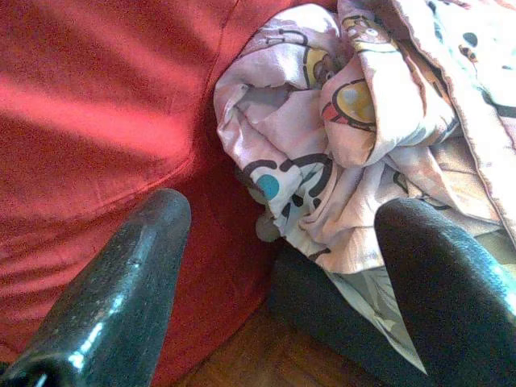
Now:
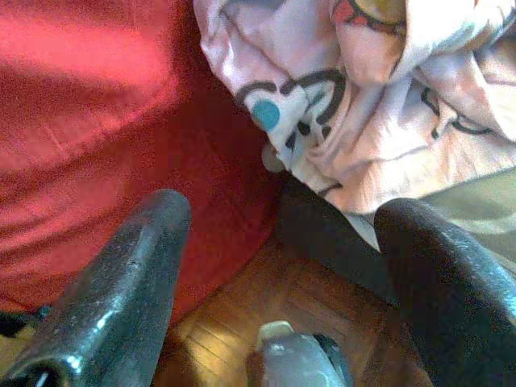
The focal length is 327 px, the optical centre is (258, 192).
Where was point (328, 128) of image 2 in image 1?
[318, 200]
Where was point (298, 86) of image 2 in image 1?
[294, 165]
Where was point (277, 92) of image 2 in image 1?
[277, 169]
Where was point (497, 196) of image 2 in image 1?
hidden
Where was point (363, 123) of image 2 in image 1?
[347, 196]
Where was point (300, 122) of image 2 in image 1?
[294, 194]
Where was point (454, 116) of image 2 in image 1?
[419, 194]
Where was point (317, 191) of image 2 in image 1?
[308, 255]
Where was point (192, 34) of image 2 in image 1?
[211, 121]
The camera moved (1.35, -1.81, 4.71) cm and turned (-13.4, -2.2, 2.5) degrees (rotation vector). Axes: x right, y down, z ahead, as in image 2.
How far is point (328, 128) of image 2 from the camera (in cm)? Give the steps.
Match in image 1: (318, 200)
Lens distortion: small
Corrected for the turn = (318, 200) rotated by (13.4, 2.2, -2.5) degrees = (331, 119)
Shift in y = 119 - 128 = -9 px, too small to triangulate
Depth: about 28.9 cm
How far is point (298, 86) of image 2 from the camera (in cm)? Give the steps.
Match in image 1: (294, 165)
Lens distortion: small
Corrected for the turn = (294, 165) rotated by (13.4, 2.2, -2.5) degrees = (306, 83)
Shift in x = 306 - 298 = 8 px, too small to triangulate
Depth: about 27.0 cm
